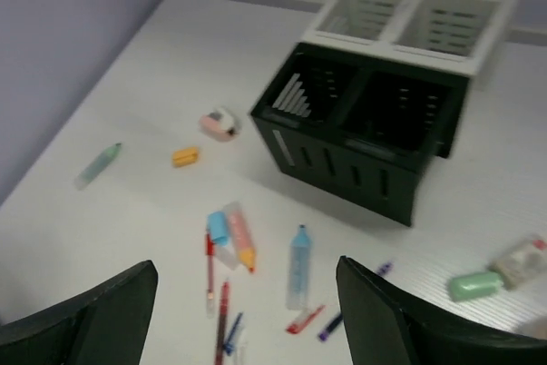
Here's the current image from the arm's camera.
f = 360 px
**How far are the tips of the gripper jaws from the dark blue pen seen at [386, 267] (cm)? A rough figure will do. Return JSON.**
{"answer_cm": 30}

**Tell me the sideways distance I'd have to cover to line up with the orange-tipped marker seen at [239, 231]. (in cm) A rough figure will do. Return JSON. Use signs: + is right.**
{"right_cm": -2}

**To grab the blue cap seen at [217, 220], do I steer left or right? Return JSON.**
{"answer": "left"}

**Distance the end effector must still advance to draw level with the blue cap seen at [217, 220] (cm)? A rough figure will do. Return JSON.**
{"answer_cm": 23}

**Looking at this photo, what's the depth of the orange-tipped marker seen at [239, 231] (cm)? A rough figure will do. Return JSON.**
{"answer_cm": 47}

